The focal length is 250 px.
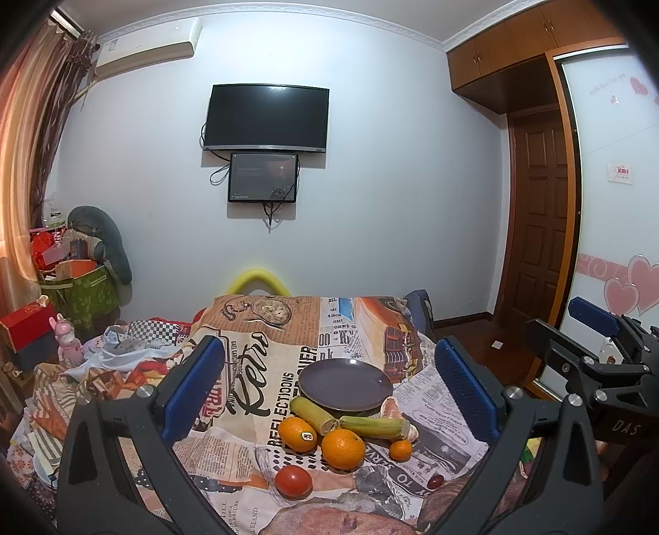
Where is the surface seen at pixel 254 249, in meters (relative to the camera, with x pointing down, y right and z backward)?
(-0.093, -0.452, -1.472)

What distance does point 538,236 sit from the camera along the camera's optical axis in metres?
1.537

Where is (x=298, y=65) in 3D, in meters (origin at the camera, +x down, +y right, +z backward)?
(-1.303, -0.207, -1.264)

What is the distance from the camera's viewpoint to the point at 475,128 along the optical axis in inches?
66.16

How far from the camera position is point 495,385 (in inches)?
2.82

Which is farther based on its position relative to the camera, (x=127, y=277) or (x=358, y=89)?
(x=358, y=89)

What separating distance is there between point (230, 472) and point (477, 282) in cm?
230.2

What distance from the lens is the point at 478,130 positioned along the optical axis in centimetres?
169.1

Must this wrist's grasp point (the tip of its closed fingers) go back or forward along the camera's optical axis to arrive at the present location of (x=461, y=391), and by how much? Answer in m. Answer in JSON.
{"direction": "back", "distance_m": 0.045}

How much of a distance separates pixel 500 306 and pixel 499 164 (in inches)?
52.11

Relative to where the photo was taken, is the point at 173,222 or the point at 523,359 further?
the point at 523,359

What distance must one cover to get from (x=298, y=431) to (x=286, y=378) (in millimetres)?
200

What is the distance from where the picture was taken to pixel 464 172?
173.0cm

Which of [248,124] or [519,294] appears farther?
[519,294]

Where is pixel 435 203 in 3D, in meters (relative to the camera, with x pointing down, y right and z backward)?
(-0.451, 0.779, -1.717)

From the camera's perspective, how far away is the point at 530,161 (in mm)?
1511

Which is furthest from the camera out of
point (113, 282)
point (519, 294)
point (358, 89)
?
point (519, 294)

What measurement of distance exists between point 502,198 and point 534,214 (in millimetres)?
395

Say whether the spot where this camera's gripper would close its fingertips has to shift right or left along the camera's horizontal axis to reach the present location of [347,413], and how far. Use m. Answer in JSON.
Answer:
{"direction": "right", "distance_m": 0.032}

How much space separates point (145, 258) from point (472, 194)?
8.043ft

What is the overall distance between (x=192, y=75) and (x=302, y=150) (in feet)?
3.137

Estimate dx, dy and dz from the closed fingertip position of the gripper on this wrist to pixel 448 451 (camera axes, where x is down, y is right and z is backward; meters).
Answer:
(0.272, 0.194, -0.167)

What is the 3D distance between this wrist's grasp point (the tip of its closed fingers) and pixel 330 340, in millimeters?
571

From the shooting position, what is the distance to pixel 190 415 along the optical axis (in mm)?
71

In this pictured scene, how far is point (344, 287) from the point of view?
5.490 feet

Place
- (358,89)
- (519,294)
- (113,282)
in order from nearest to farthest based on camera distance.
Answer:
(113,282) < (358,89) < (519,294)

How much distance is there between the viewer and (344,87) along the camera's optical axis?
1374 millimetres
